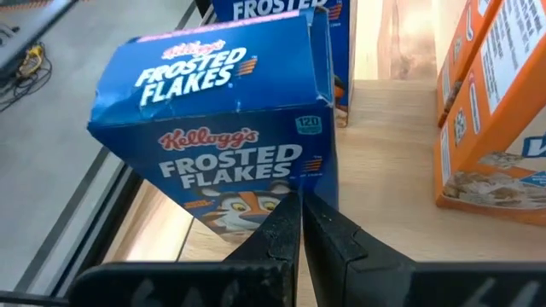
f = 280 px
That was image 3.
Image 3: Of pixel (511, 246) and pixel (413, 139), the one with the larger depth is pixel (413, 139).
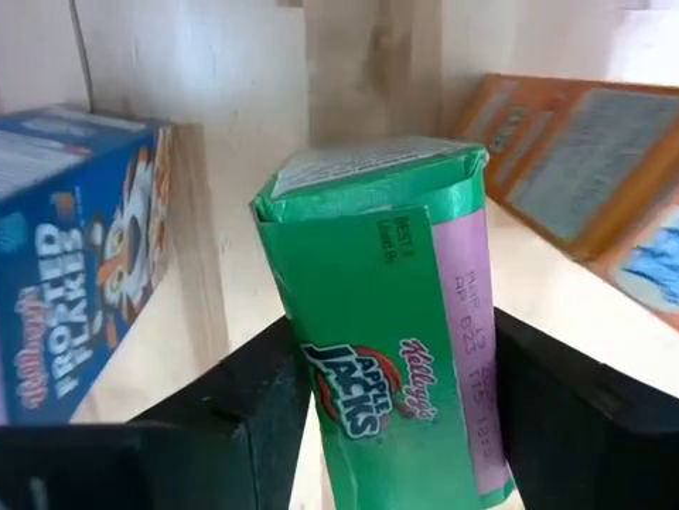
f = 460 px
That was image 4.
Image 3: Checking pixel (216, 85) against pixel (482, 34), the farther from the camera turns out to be pixel (482, 34).
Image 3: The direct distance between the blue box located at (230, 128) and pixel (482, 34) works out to 13.1 cm.
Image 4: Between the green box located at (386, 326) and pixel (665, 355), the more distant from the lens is pixel (665, 355).
